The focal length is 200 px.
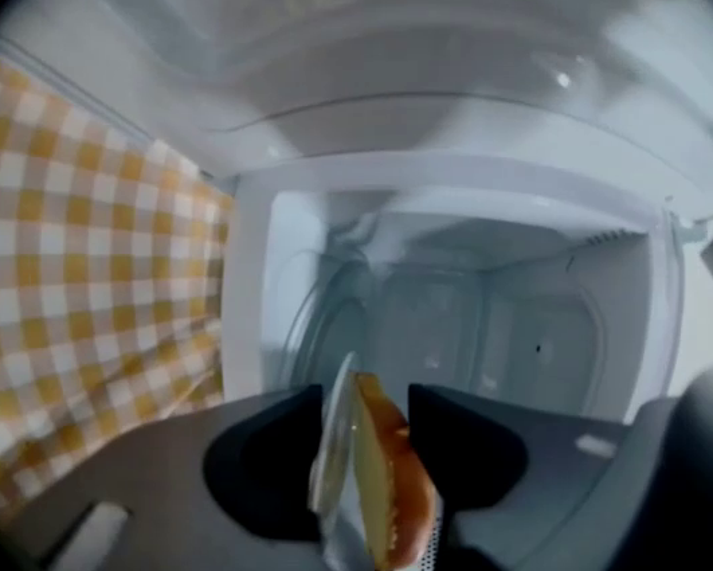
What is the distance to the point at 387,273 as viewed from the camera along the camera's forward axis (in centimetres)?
30.2

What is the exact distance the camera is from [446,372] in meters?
0.29

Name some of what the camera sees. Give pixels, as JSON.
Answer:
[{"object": "clear plate", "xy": [333, 444]}, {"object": "white microwave", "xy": [498, 323]}, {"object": "orange-brown food", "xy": [394, 497]}]

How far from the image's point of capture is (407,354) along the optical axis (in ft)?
0.98

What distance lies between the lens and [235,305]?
0.294 ft

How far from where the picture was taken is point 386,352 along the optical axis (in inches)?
11.91
